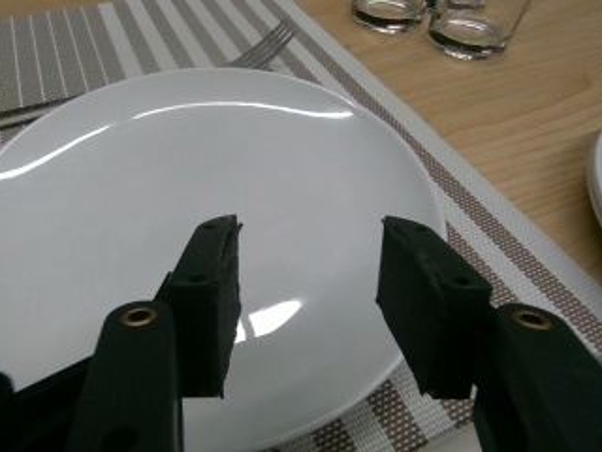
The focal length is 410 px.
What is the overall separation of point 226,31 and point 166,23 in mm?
48

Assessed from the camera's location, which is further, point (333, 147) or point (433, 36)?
point (433, 36)

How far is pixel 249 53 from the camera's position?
26.9cm

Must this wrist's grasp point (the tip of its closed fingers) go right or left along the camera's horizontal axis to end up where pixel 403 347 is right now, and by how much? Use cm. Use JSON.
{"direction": "right", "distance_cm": 2.0}

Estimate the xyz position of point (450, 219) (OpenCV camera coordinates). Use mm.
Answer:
(71, -3, 199)

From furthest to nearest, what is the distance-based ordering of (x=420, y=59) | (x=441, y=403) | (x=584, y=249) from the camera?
(x=420, y=59) → (x=584, y=249) → (x=441, y=403)

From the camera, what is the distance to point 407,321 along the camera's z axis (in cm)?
8.6

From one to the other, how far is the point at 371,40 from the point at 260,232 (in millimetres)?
201

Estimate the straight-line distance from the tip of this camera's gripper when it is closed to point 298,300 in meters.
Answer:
0.051

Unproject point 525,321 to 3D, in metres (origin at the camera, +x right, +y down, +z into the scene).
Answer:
(0.037, 0.016, 0.069)

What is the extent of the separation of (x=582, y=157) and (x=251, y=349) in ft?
0.699

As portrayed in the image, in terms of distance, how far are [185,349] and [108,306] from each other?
0.309ft

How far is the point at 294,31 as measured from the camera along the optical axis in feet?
0.976

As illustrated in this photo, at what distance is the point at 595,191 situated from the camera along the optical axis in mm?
187

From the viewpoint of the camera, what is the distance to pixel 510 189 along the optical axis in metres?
0.216

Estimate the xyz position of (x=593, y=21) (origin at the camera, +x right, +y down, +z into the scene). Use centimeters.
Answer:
(23.6, -16.6, 34.8)

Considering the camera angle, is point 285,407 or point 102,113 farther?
point 102,113

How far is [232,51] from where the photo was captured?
284 mm

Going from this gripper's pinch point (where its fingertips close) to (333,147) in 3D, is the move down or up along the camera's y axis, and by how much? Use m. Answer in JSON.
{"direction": "up", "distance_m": 0.048}

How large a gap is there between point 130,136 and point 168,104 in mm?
29

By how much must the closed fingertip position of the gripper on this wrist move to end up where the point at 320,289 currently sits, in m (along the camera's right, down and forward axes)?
(0.006, 0.017, 0.050)

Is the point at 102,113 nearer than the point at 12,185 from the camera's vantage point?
No

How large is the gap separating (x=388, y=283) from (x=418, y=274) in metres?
0.015

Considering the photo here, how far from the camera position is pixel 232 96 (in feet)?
0.755

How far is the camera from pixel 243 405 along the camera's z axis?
0.126 m

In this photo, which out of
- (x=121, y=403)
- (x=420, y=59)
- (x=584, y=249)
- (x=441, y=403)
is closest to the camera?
(x=121, y=403)

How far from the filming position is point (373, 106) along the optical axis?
25.3cm
